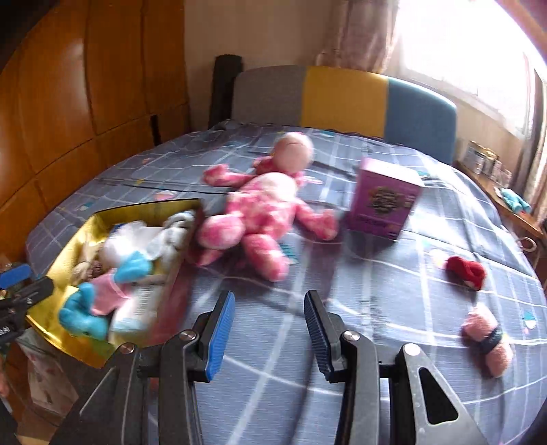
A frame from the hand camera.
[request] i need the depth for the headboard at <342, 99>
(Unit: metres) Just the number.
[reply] 0.727
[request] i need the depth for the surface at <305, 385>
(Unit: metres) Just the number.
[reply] 0.167
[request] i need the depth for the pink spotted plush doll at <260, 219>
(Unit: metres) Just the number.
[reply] 0.268
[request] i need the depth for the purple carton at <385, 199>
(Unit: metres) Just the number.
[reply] 0.285
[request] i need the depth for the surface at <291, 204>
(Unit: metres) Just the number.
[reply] 0.293
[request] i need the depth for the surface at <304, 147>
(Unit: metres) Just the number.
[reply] 0.324
